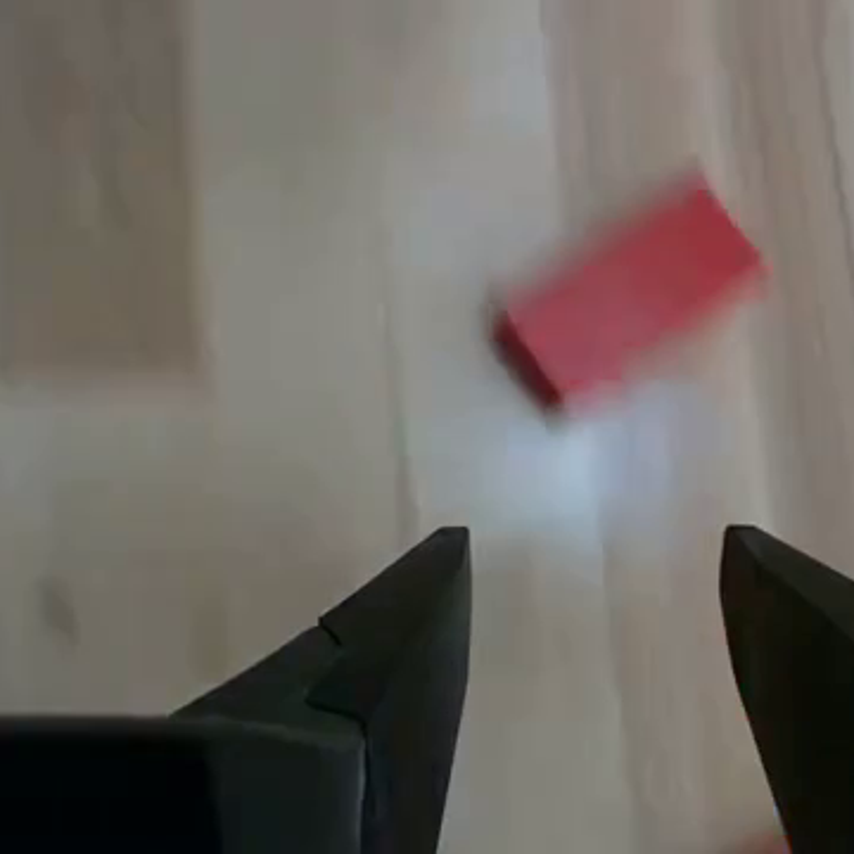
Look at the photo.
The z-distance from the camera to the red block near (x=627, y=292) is 7 inches.
